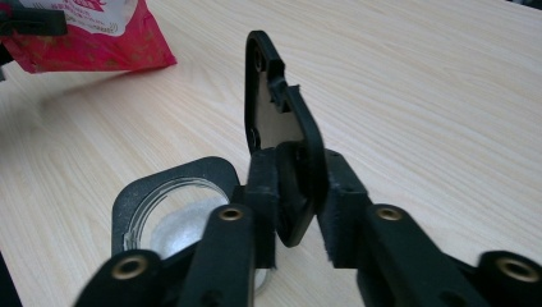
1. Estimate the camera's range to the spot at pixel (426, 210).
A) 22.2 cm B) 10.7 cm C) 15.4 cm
A
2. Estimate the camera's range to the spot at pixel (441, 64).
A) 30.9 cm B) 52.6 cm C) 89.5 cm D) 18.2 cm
A
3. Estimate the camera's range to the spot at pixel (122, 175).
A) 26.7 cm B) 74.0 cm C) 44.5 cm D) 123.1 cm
A
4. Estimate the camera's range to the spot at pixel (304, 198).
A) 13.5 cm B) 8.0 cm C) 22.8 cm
B
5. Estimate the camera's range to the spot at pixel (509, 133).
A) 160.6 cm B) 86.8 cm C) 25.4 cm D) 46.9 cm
C
